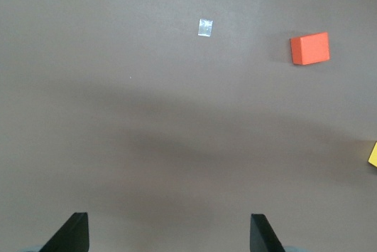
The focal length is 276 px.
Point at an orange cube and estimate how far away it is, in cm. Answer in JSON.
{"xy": [311, 48], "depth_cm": 48.6}
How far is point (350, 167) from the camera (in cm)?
58.9
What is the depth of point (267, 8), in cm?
51.6
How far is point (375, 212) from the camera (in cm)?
61.3
